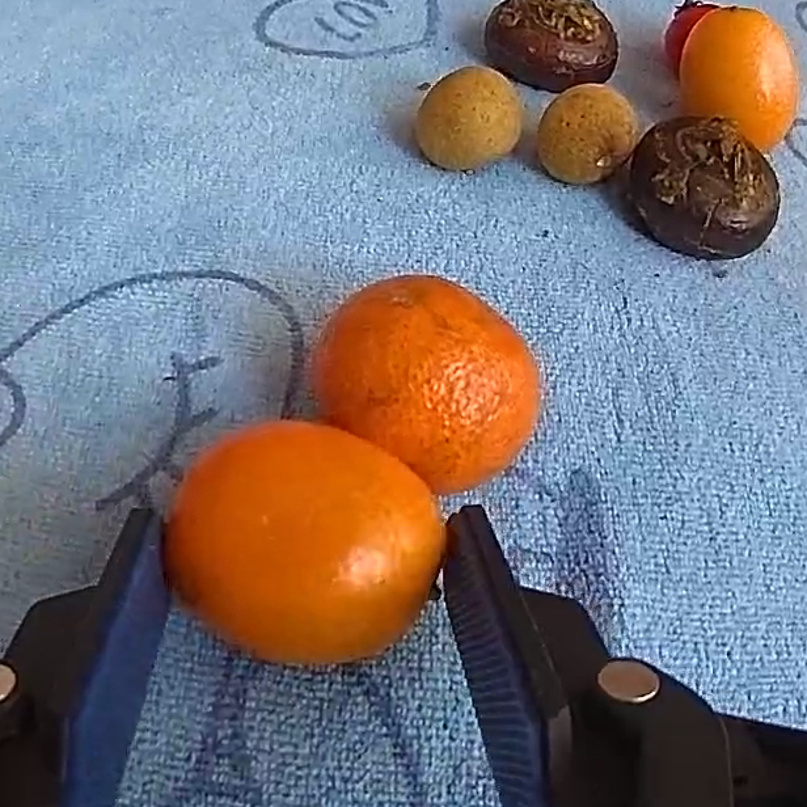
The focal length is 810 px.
is the tangerine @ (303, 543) too wide for a gripper opening of 23 millimetres? Write 1 for yes and 0 for no. 1
Picture-wise, does getting the tangerine to the smooth orange @ (419, 371) require moving it down or up? up
